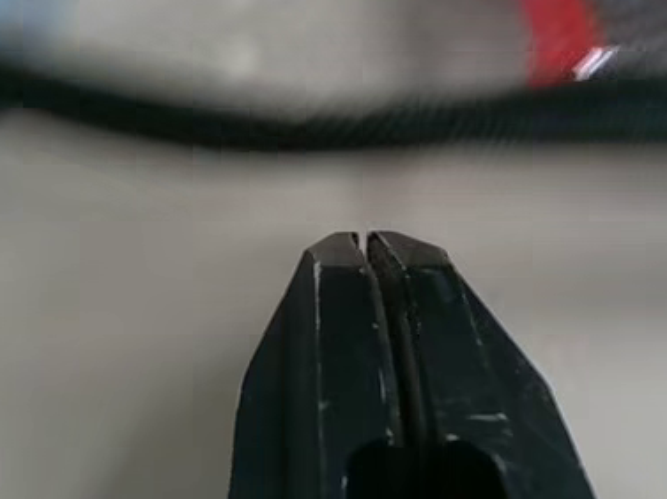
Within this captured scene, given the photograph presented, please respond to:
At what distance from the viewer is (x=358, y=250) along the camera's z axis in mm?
89

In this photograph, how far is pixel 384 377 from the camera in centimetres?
6.6

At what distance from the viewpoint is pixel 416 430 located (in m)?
0.063

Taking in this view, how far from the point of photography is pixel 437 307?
0.239 feet
